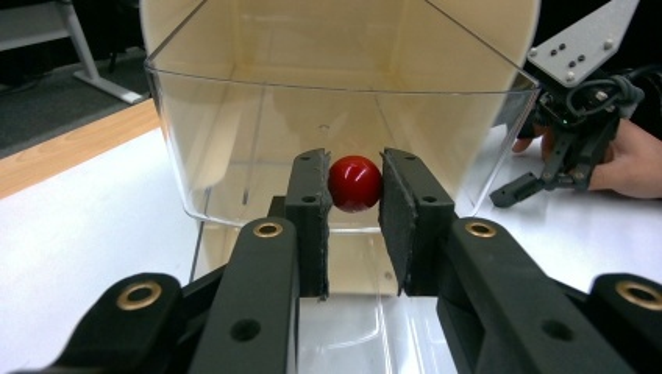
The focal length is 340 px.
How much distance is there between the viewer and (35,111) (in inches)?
62.65

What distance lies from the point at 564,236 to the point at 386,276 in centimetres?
17.9

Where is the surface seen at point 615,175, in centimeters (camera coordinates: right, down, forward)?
(25.5, -1.1, 30.1)

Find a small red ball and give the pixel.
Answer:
(355, 183)

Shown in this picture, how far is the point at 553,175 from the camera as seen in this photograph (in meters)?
0.282

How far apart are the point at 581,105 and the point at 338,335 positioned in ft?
0.862

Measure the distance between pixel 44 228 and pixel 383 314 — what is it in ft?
0.836

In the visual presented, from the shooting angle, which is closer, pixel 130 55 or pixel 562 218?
pixel 562 218

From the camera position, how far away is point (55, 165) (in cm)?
32.8

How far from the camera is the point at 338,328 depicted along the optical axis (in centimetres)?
21.2

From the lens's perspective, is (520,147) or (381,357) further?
(520,147)

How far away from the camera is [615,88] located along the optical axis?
0.831 ft

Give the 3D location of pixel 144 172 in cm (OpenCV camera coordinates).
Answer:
(-17.0, -1.4, 30.7)

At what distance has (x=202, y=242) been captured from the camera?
0.832 feet

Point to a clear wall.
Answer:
(234, 141)

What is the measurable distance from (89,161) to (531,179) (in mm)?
398

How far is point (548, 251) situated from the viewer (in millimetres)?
278

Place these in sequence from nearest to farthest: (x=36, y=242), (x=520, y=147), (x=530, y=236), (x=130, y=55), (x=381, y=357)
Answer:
(x=381, y=357)
(x=36, y=242)
(x=530, y=236)
(x=520, y=147)
(x=130, y=55)

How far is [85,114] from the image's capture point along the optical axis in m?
1.607
